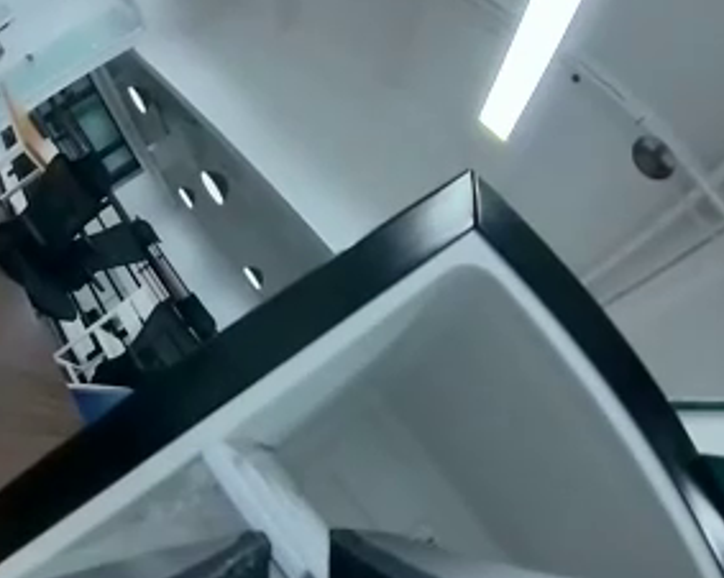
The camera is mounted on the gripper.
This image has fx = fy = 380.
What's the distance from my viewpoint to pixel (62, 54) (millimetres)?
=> 3048 mm
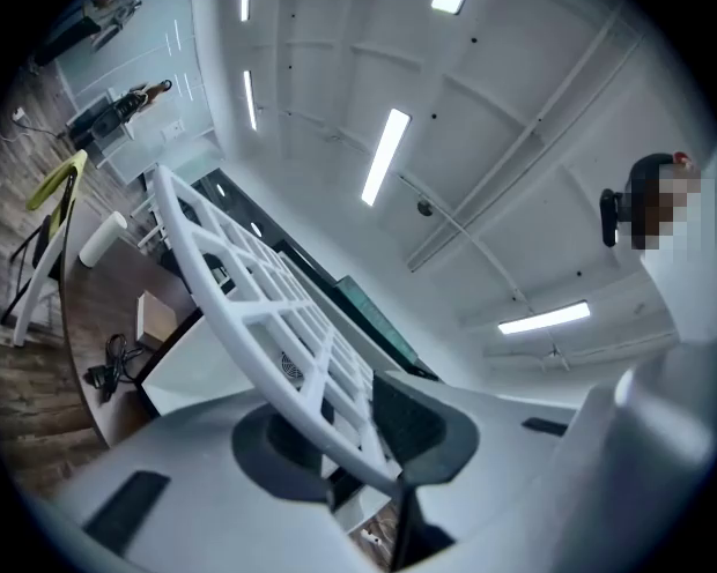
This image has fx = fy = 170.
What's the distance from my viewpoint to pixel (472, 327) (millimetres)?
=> 2729 mm
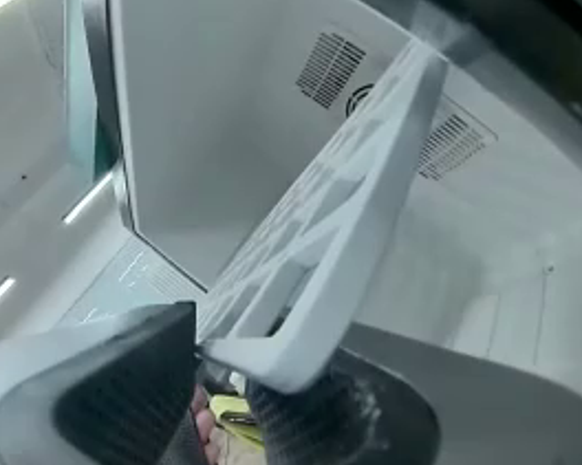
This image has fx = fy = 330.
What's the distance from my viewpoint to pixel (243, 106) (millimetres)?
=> 378 mm
